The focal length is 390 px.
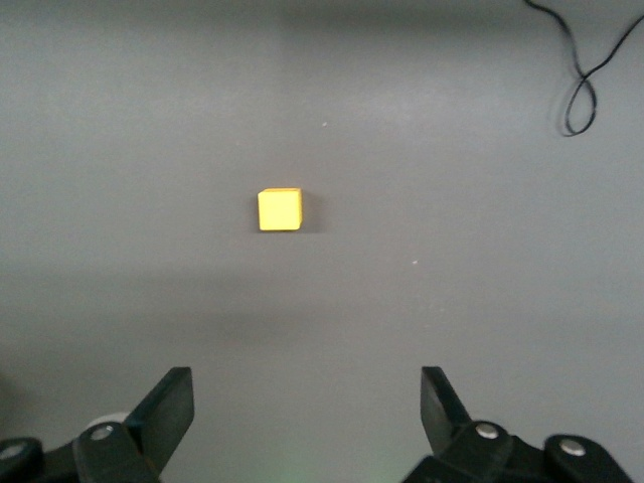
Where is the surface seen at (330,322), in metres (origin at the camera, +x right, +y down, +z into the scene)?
(0.009, 0.120, 0.591)

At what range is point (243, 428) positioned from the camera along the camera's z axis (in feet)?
2.063

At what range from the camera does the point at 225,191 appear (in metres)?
0.553

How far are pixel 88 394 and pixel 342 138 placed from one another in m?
0.567

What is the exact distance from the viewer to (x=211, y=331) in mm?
595

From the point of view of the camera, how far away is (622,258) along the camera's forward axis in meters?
0.567

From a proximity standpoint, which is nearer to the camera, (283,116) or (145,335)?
(283,116)

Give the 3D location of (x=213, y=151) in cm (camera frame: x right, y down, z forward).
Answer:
(-15.4, -12.8, 54.1)

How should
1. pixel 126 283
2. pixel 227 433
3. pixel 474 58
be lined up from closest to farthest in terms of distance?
1. pixel 474 58
2. pixel 126 283
3. pixel 227 433

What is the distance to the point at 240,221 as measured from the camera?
561 millimetres

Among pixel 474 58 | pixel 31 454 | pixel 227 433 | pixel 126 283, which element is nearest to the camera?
pixel 31 454

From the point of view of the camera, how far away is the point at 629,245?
563 mm

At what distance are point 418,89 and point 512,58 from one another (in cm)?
13.1

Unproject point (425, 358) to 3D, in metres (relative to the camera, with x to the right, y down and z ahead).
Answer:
(0.156, 0.179, 0.602)

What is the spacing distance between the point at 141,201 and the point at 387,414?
498 mm

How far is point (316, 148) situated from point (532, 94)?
0.302 meters

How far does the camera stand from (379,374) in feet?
1.995

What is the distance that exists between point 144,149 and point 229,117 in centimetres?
12.9

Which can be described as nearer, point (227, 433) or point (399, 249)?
point (399, 249)

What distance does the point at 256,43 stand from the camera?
51.3cm

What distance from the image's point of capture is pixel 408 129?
0.534 m

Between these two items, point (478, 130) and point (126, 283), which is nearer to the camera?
point (478, 130)

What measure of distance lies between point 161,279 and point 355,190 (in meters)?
0.316
